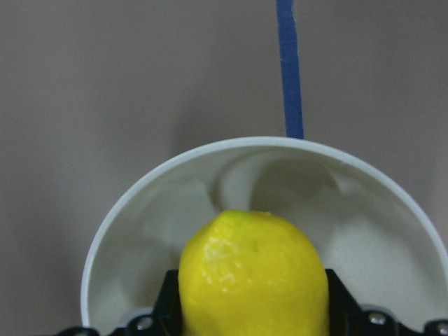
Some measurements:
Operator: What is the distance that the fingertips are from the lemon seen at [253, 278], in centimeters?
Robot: approx 2.7 cm
